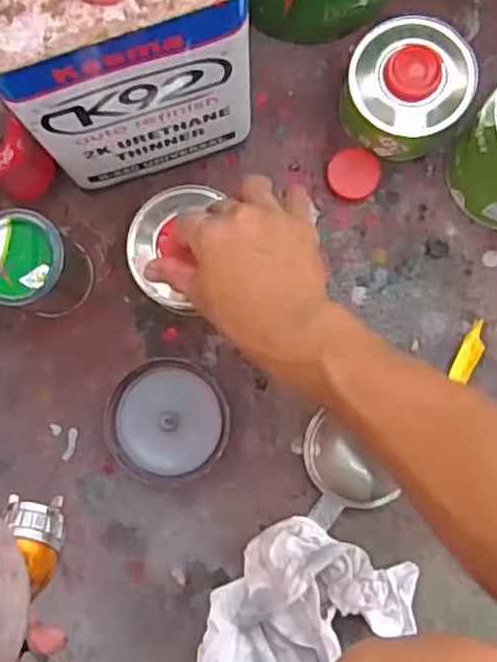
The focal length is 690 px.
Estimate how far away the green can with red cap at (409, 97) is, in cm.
58.6
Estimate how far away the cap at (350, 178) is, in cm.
61.0
